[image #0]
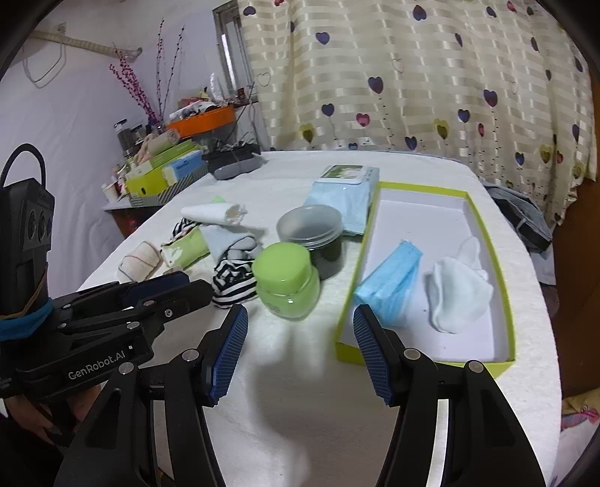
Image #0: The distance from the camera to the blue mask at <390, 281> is 7.4 inches.
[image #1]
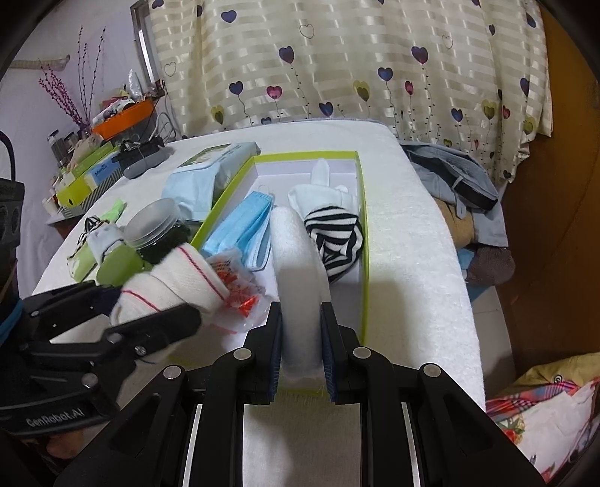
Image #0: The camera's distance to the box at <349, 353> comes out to 6.3 inches.
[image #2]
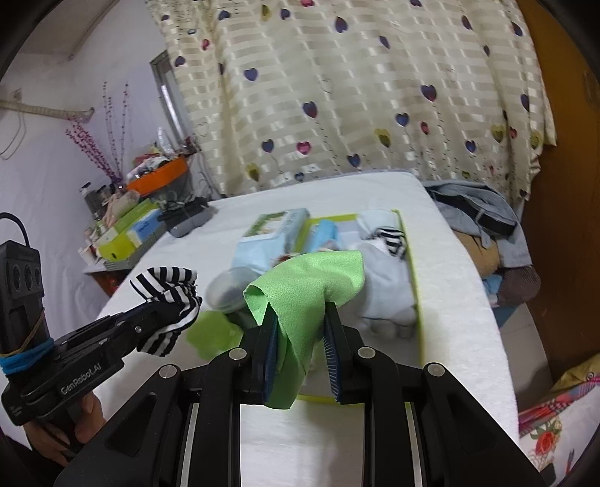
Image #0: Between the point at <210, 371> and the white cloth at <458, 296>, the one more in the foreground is the point at <210, 371>.
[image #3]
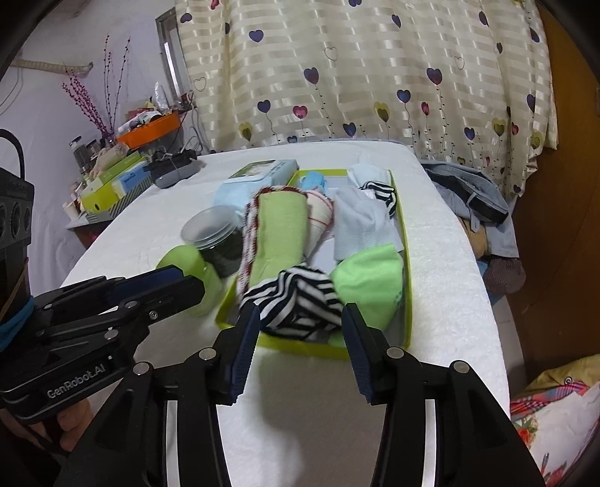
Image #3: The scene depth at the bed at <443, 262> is 8.5 inches.
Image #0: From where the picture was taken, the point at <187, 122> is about 29.1 inches away.
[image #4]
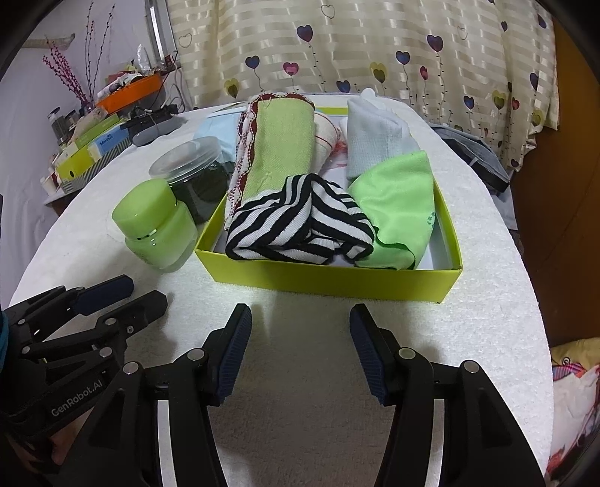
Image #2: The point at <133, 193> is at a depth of 28.6 inches.
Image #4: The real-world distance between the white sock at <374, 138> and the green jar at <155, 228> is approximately 6.2 inches.
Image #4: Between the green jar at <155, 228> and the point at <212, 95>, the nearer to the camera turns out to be the green jar at <155, 228>.
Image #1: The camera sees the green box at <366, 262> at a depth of 6.1 inches.
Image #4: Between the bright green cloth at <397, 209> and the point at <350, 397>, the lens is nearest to the point at <350, 397>.
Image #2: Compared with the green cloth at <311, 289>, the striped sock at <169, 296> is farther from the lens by 1.3 inches.
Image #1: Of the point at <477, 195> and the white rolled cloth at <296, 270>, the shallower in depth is the white rolled cloth at <296, 270>.
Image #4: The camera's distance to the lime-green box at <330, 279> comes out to 4.8 inches.
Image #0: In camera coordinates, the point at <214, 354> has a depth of 3.0 inches.
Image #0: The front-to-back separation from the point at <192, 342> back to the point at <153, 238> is 7.8 inches.
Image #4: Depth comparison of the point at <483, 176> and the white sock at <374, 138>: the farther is the point at <483, 176>.
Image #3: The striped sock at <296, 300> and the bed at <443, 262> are 6.6 inches apart.
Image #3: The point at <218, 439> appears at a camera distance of 1.7 inches.
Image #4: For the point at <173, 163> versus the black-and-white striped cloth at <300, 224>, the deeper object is the point at <173, 163>.
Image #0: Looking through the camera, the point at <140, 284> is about 5.9 inches away.
